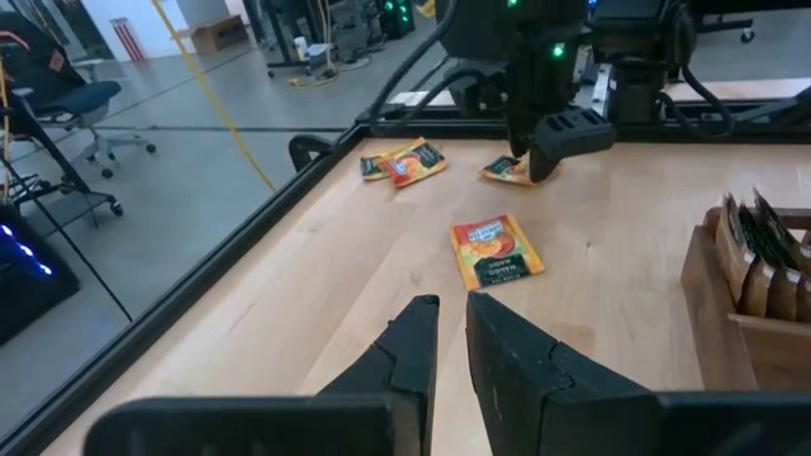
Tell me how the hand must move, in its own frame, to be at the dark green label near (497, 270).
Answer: Right by 6.4cm, down by 9.3cm and forward by 21.9cm.
